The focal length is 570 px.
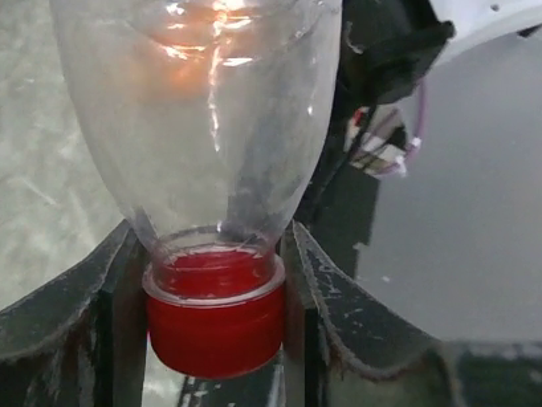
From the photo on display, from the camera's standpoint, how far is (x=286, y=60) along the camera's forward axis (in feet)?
0.37

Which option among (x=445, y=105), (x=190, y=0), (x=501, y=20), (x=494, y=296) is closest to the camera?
(x=190, y=0)

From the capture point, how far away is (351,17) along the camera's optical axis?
397 mm

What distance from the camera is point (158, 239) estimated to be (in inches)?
4.71

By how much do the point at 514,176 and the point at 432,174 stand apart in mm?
119

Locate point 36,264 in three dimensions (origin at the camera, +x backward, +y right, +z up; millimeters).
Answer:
(-369, -153, -39)

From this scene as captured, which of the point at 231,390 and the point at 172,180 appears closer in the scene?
the point at 172,180

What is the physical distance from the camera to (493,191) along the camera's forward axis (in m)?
0.60

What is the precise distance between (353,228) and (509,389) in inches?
18.27

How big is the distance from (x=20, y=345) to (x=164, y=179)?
0.05 m

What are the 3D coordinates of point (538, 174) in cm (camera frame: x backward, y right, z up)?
(-64.3, 29.5, 3.3)

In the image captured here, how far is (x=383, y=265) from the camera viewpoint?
1.636ft

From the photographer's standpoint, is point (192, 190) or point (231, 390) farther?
point (231, 390)

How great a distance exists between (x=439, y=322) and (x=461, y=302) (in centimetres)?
3.6

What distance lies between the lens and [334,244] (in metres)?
0.48

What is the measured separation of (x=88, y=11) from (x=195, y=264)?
0.05 meters

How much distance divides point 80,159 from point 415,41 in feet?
0.81

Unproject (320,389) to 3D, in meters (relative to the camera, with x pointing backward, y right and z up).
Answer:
(-0.084, 0.007, -0.026)

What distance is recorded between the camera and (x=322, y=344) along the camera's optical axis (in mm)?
81

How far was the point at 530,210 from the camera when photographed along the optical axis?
0.62 metres

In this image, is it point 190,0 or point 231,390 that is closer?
point 190,0

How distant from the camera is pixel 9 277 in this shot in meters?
0.36

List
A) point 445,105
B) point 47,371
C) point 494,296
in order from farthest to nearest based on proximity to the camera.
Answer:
point 445,105
point 494,296
point 47,371
